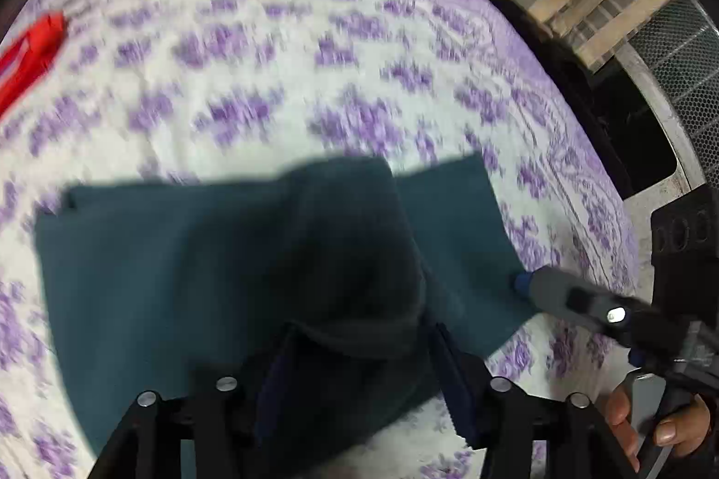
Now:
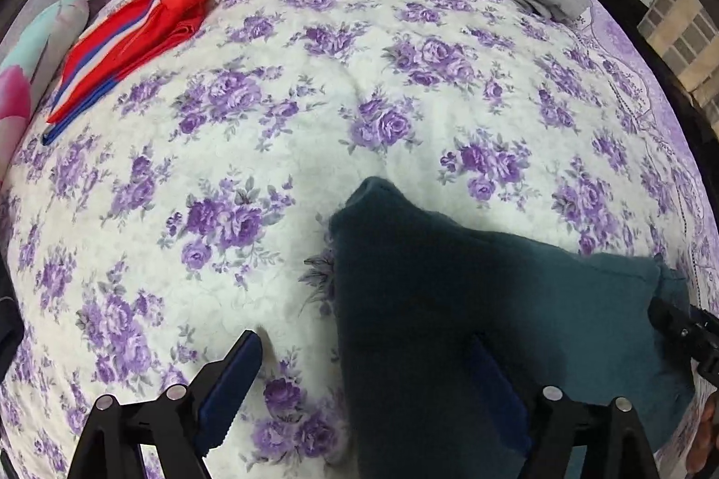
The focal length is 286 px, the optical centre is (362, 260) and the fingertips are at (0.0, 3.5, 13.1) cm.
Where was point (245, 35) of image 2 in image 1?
[79, 65]
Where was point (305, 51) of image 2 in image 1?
[114, 67]
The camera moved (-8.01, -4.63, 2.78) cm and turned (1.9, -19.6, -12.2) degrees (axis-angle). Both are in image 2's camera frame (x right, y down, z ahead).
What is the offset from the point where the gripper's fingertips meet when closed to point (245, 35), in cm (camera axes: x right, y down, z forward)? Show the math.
Match in image 1: (79, 65)
Lens distortion: too large to triangulate
Depth by eye: about 17.0 cm
Right of the camera: about -10.0 cm
Down from the camera: about -19.2 cm
From the fingertips = (right, down, depth) - fingertips = (-10.0, -19.2, 17.0) - (0.0, 3.5, 13.1) = (-10.0, -22.7, 3.9) cm
Between the fingers? no
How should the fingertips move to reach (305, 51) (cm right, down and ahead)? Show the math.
Match in image 1: (114, 67)
Lens distortion: too large to triangulate
Depth by eye: about 16.6 cm
Right of the camera: about -4.2 cm
Down from the camera: about -15.5 cm
From the fingertips = (right, down, depth) - fingertips = (-4.2, -15.5, 16.6) - (0.0, 3.5, 13.1) = (-4.2, -19.0, 3.5) cm
Between the fingers? no
